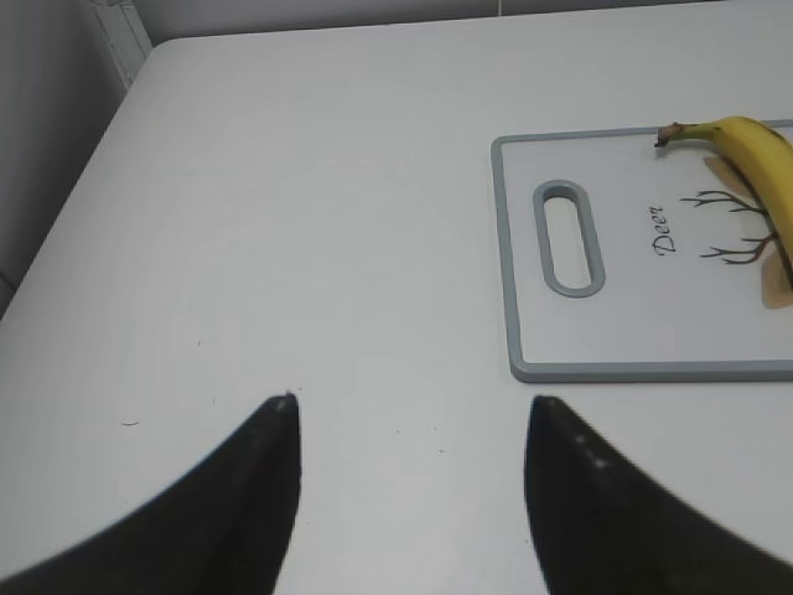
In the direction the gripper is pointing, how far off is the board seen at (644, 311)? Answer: Approx. 26.2 cm.
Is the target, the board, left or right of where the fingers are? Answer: Right, no doubt.
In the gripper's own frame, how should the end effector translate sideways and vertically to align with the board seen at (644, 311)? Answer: Move the gripper 15.4 cm right and 8.6 cm down.
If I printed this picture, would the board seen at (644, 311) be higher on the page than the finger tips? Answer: Yes.
